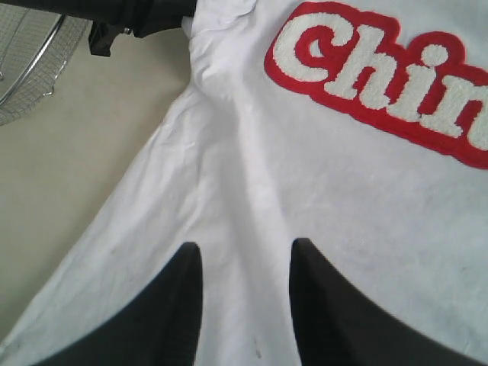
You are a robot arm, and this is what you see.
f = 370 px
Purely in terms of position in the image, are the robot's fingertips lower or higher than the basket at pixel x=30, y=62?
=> In the image, the robot's fingertips appear lower than the basket at pixel x=30, y=62.
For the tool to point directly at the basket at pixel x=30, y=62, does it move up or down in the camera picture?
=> Move up in the image.
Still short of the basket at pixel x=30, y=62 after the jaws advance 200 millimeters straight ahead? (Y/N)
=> Y.
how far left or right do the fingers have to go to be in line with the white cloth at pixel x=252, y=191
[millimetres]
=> Roughly 9 millimeters right.
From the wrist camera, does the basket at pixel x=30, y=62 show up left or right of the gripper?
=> For the basket at pixel x=30, y=62, it's left.
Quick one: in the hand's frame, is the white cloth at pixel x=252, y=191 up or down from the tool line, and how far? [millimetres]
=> Move 52 millimeters down.
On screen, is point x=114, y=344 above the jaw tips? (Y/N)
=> N.
